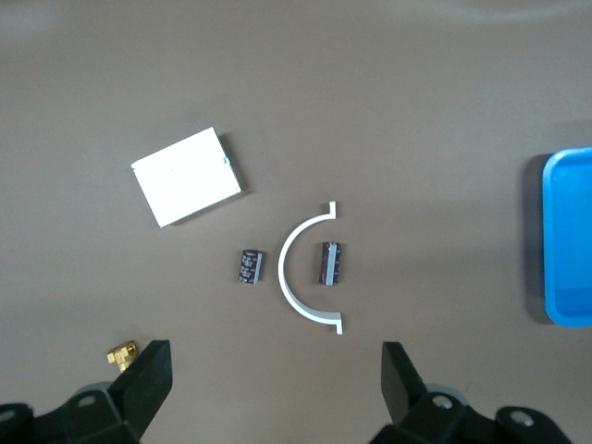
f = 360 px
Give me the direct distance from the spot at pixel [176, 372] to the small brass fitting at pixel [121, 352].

8.9 cm

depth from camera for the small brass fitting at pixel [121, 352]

55.0 cm

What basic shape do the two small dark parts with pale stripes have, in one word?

Cylinder

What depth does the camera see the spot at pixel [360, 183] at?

54.6 cm

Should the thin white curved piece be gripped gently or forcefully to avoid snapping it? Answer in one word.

Gently

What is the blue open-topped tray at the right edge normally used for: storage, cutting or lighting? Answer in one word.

Storage

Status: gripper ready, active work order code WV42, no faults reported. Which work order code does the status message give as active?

WV42

